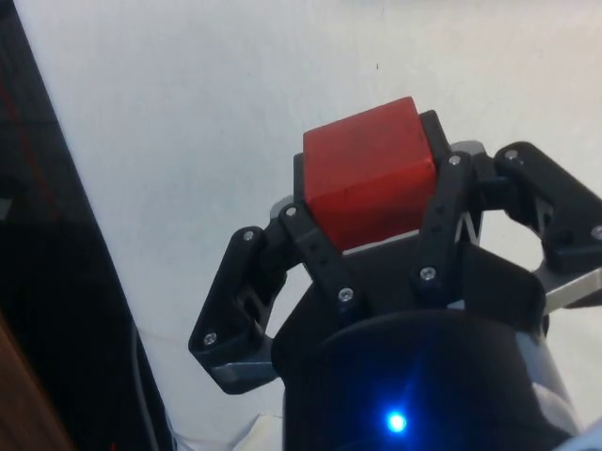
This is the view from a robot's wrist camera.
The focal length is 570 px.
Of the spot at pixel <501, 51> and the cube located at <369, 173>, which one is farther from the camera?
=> The spot at pixel <501, 51> is more distant.
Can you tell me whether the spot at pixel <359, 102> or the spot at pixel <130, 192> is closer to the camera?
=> The spot at pixel <359, 102>, by the look of it.
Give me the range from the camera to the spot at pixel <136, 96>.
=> Roughly 50.2 cm.
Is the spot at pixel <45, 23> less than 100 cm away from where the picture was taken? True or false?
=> True.
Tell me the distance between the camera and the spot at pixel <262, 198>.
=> It's about 56.5 cm away.
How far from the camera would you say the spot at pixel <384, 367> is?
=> Its depth is about 11.2 cm.
